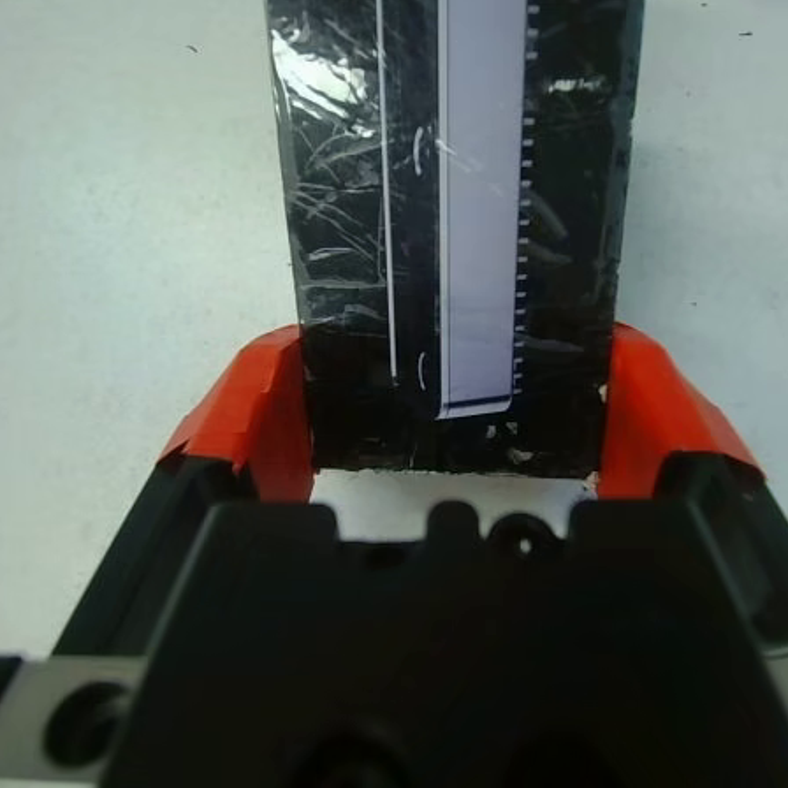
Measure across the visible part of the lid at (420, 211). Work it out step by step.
Physical span ≈ 6.3 cm
Endpoints: (287, 211), (621, 211)
Span in pixels = 621 - 287 = 334 px
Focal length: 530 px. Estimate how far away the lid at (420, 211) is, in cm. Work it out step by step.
Depth = focal length × physical span / span in pixels = 530 × 6.3 / 334 = 10.0 cm
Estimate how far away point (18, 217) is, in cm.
16.8
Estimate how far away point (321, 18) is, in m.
0.091
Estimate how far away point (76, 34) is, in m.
0.180
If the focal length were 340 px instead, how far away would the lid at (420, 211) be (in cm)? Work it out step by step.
Depth = focal length × physical span / span in pixels = 340 × 6.3 / 334 = 6.4 cm
